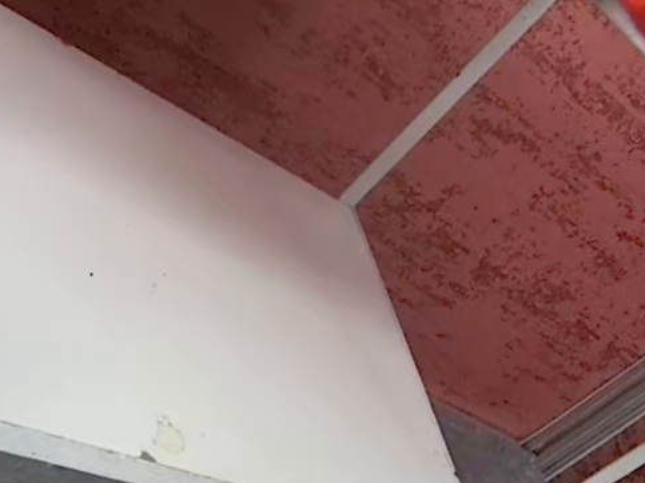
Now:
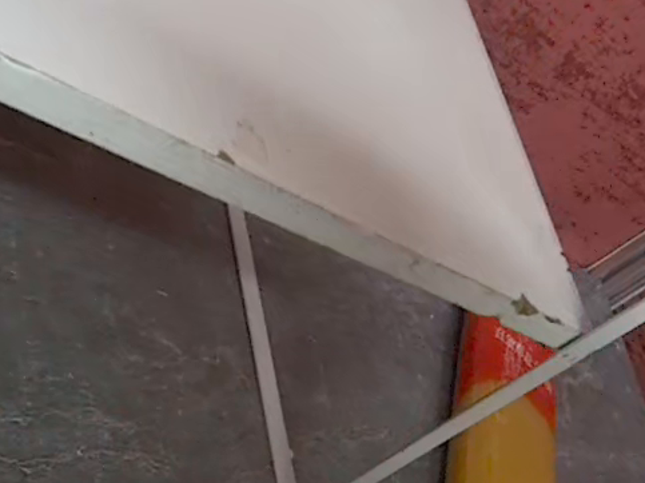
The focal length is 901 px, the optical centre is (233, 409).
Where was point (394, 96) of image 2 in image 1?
[284, 356]
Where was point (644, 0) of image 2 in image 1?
[545, 214]
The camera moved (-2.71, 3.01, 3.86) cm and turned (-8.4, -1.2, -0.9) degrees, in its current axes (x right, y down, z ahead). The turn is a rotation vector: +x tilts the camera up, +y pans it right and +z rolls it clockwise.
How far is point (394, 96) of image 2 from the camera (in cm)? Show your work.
Match in image 1: (284, 356)
Lens distortion: small, but non-square pixels can throw off triangulation
Depth by eye: about 30.8 cm
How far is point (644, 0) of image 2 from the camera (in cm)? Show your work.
Match in image 1: (545, 214)
Lens distortion: small, but non-square pixels can throw off triangulation
Depth by eye: about 63.4 cm
